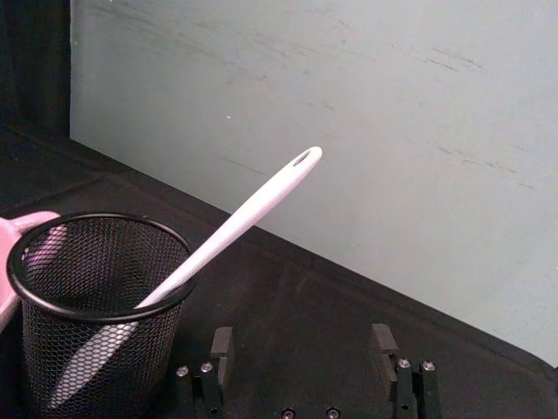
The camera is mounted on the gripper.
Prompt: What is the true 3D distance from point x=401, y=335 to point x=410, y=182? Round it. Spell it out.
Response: Thirty-nine centimetres.

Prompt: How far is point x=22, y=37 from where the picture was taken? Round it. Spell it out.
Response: Seventy-two centimetres.

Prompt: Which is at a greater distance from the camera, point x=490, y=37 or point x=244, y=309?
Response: Point x=490, y=37.

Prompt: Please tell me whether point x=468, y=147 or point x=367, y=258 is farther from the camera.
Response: Point x=367, y=258.

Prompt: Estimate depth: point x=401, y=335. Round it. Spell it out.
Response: Thirty-five centimetres.

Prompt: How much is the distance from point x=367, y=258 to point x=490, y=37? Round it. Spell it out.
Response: Forty-six centimetres.

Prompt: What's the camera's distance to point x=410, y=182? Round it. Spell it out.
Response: Sixty-seven centimetres.

